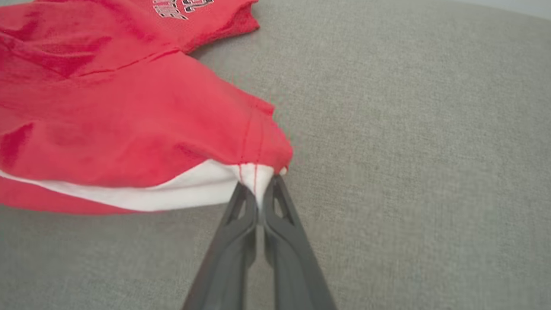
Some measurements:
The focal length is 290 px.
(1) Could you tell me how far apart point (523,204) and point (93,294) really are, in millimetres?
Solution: ~318 millimetres
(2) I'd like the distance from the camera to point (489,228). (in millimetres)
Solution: 204 millimetres.
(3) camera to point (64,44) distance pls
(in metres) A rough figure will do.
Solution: Approximately 0.27 metres.
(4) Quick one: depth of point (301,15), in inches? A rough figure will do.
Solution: 13 inches or so.
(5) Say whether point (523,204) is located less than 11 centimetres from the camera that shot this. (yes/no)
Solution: no
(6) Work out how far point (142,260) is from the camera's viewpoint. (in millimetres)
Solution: 196 millimetres or so.
